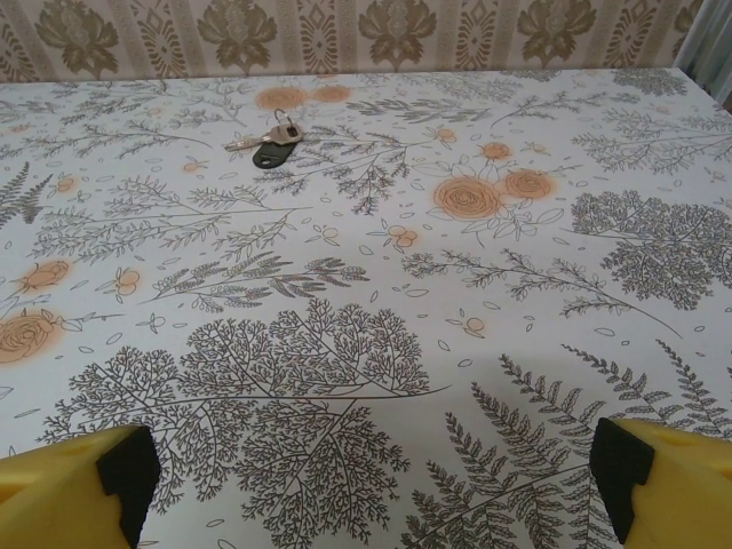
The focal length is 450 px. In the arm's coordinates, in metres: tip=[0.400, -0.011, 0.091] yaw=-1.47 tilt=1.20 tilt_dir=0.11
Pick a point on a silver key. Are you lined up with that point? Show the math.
Silver key: at (286, 134)
Going straight down, the gripper lands at: (378, 539)
Error right in the picture ≈ -0.057 m
Error up in the picture ≈ 0.247 m
Picture right, in the arm's axes = (cos(yaw), sin(yaw)) = (cos(-1.47), sin(-1.47)) = (0.101, -0.995)
Picture up, in the arm's axes = (-sin(yaw), cos(yaw)) = (0.995, 0.101)
Move = error right × picture right + error up × picture up = -0.057 × (0.101, -0.995) + 0.247 × (0.995, 0.101) = (0.240, 0.082) m
Target = tip + move = (0.400, -0.011) + (0.240, 0.082) = (0.640, 0.071) m
Distance to move = √(0.240² + 0.082²) = 0.254 m
Lined up (within 0.02 m)? 0.254 ≥ 0.02, so no
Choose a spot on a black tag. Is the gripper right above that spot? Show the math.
Black tag: at (270, 157)
Going straight down, the gripper lands at: (378, 539)
Error right in the picture ≈ -0.066 m
Error up in the picture ≈ 0.223 m
Picture right, in the arm's axes = (cos(yaw), sin(yaw)) = (cos(-1.47), sin(-1.47)) = (0.101, -0.995)
Picture up, in the arm's axes = (-sin(yaw), cos(yaw)) = (0.995, 0.101)
Move = error right × picture right + error up × picture up = -0.066 × (0.101, -0.995) + 0.223 × (0.995, 0.101) = (0.215, 0.088) m
Target = tip + move = (0.400, -0.011) + (0.215, 0.088) = (0.615, 0.077) m
Distance to move = √(0.215² + 0.088²) = 0.232 m
Lined up (within 0.02 m)? 0.232 ≥ 0.02, so no
